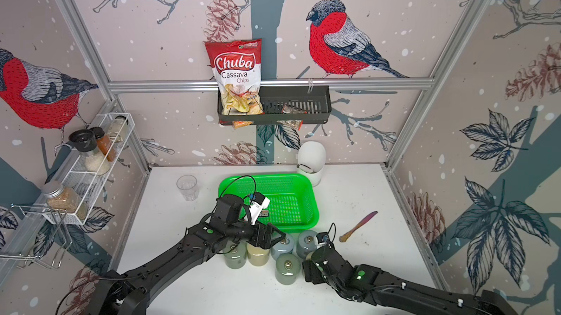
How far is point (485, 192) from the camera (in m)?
0.76
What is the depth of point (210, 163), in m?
1.26
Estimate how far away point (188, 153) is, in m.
1.24
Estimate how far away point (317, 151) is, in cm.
108.2
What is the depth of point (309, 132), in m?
1.17
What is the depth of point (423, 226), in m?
1.05
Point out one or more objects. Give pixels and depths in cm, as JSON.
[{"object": "Chuba cassava chips bag", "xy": [240, 92], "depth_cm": 87.3}, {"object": "white cylindrical device", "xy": [312, 155], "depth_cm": 109.1}, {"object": "snack packet in basket", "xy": [286, 109], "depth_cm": 92.5}, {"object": "pale spice jar", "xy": [116, 130], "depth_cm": 85.1}, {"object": "white wire spice rack", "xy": [115, 129], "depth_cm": 85.4}]
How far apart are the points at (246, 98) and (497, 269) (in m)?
0.92
